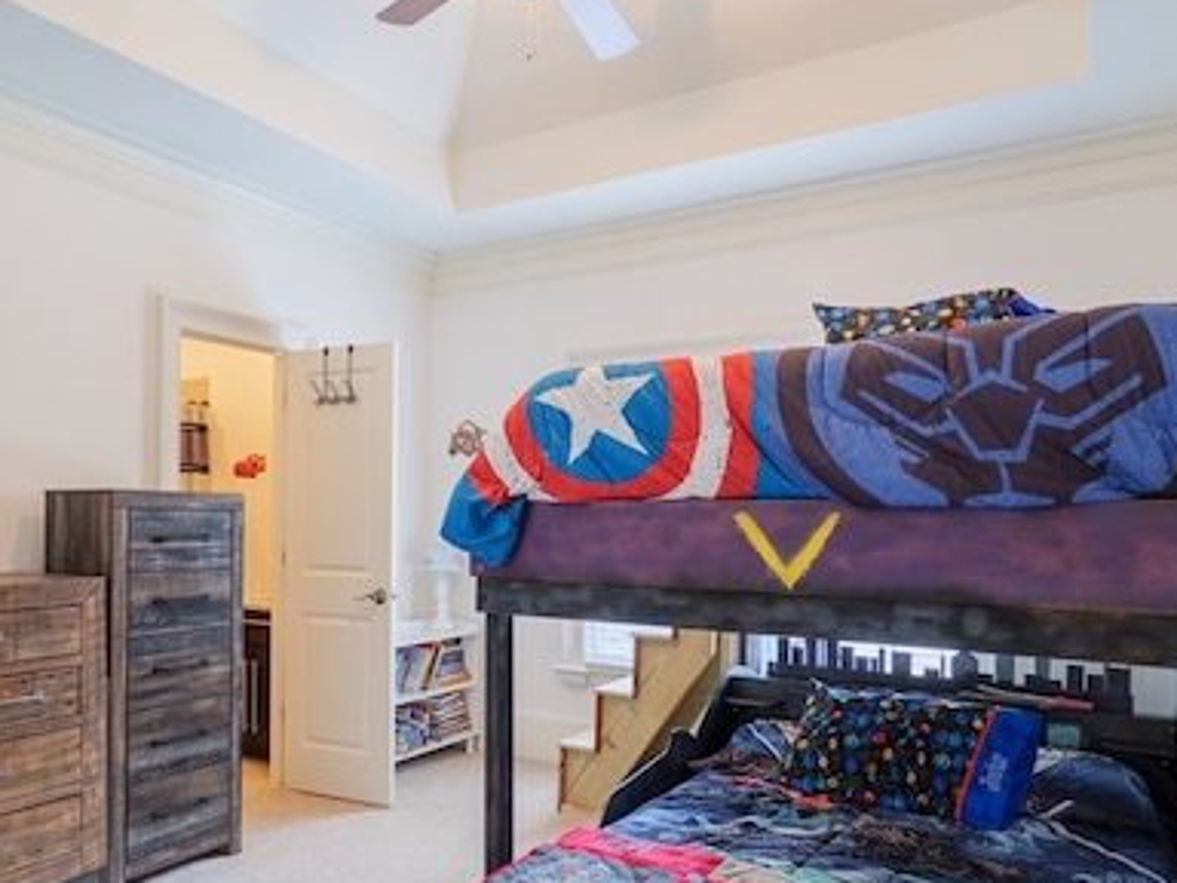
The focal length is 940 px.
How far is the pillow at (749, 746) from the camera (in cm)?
305.3
